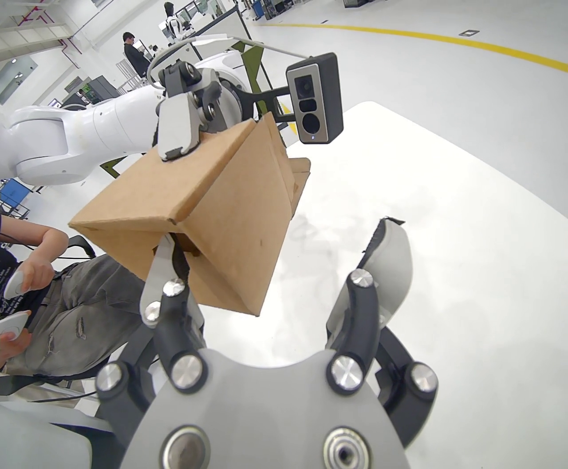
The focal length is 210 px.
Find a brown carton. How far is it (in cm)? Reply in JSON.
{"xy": [229, 197], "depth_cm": 11.1}
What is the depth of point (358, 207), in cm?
35.1
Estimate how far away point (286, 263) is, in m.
0.358
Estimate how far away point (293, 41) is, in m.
2.360
